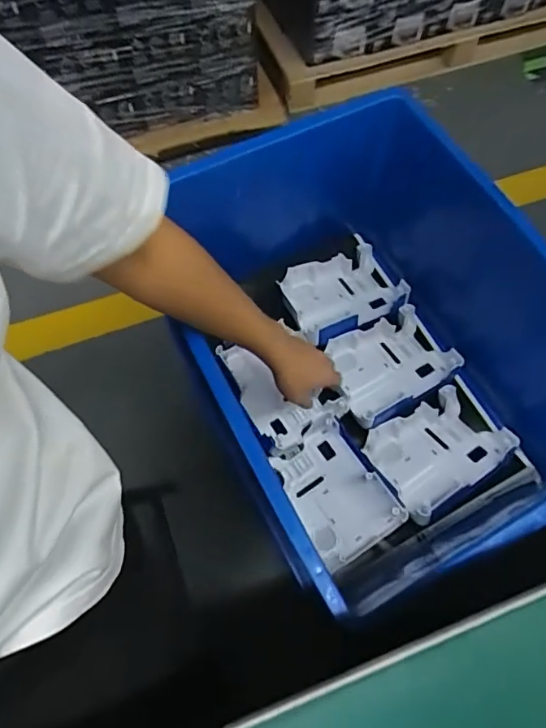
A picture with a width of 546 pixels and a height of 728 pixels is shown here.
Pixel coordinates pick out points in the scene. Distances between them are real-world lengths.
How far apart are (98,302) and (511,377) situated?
3.021 feet

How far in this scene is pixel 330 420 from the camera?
28.94 inches

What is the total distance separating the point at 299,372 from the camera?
1.827ft

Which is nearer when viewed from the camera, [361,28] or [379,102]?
[379,102]

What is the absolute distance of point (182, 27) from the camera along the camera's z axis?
1.121m

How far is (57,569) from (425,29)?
1.703m

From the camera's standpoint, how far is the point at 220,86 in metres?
1.294

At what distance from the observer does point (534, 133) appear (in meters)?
1.752

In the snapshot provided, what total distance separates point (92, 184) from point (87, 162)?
0.011 meters

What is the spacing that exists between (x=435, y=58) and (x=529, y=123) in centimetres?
42.0

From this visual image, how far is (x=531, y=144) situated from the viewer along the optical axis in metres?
1.774

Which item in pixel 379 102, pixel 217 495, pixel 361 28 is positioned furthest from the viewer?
pixel 361 28

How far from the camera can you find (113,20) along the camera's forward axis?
3.469 feet

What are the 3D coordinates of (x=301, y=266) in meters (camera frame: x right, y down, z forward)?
(0.049, -0.172, 0.869)

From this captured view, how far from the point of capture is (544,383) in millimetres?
795

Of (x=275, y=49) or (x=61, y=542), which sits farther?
(x=275, y=49)

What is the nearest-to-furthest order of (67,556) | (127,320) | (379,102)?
(67,556), (379,102), (127,320)

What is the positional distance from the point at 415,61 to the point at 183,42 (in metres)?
0.812

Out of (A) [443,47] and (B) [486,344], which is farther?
(A) [443,47]

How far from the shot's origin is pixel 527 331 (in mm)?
801

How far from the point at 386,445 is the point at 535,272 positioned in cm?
35.0

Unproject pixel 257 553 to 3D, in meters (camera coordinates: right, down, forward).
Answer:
(-0.031, 0.369, 0.959)

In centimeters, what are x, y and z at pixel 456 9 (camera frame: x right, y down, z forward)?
(53.9, -104.3, 145.1)
